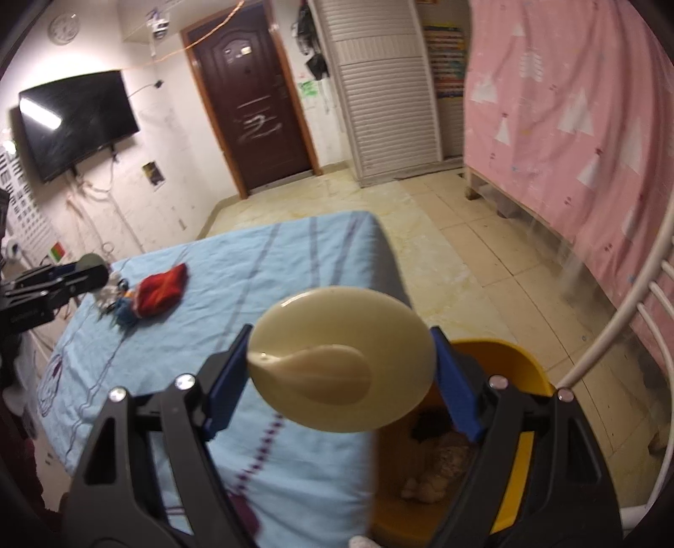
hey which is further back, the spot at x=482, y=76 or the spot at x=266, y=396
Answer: The spot at x=482, y=76
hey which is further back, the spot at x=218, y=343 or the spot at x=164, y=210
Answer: The spot at x=164, y=210
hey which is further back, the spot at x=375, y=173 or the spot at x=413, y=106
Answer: The spot at x=375, y=173
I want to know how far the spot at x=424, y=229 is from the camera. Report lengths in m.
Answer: 1.50 metres
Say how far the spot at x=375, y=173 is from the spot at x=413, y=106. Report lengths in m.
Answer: 0.65 metres
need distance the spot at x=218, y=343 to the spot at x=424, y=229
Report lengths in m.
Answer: 1.46 metres
